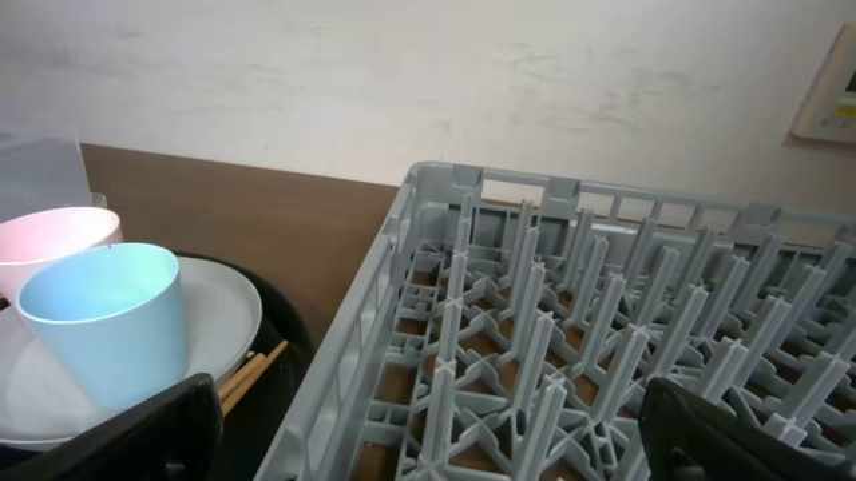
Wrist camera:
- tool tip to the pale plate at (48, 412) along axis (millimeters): 126
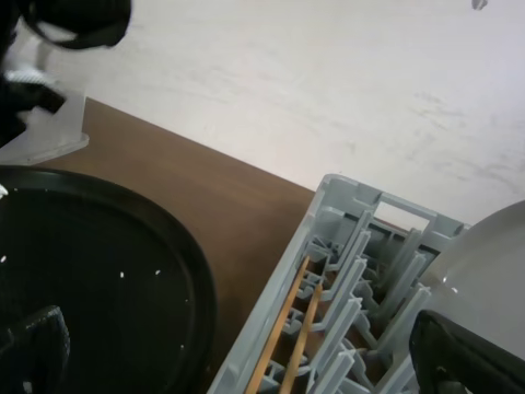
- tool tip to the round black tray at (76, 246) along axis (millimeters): 229
